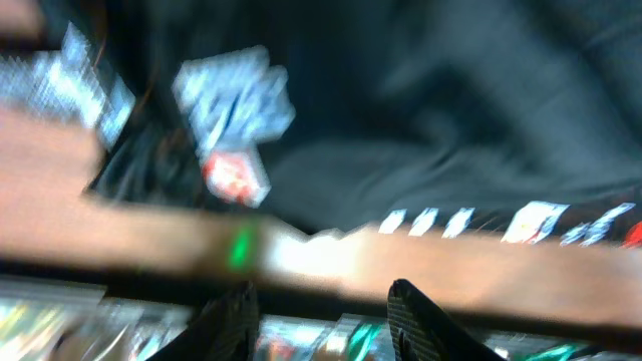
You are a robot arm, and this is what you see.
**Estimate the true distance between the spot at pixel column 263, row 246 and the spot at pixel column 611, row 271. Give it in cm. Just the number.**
27.9

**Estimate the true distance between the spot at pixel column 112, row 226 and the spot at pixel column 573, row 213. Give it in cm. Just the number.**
29.5

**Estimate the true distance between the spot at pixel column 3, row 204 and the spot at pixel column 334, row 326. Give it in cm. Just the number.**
26.0

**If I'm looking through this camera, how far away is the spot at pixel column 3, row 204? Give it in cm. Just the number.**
19.8

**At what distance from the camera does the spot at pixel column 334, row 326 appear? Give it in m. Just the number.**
0.300

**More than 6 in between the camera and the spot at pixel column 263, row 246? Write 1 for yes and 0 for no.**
1

